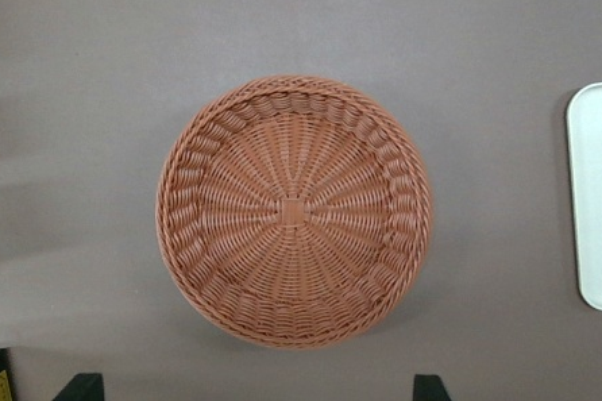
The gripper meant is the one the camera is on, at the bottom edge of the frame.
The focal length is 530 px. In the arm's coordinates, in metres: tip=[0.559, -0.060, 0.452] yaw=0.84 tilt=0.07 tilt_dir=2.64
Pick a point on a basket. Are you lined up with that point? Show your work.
Basket: pixel (294, 212)
Going straight down, the gripper lands at: (295, 221)
Offset right in the picture ≈ 0.000 m
Offset up in the picture ≈ 0.009 m
Picture right, in the arm's axes = (cos(yaw), sin(yaw)) = (cos(0.84), sin(0.84)) = (0.667, 0.745)
Picture up, in the arm's axes = (-sin(yaw), cos(yaw)) = (-0.745, 0.667)
Move = offset right * picture right + offset up * picture up = 0.000 * (0.667, 0.745) + 0.009 * (-0.745, 0.667) = (-0.007, 0.006) m
Goal = tip + move = (0.559, -0.060) + (-0.007, 0.006) = (0.552, -0.054) m
Distance to move = sqrt((-0.007)^2 + 0.006^2) = 0.009 m
Lined up (within 0.02 m)? 0.009 < 0.02, so yes
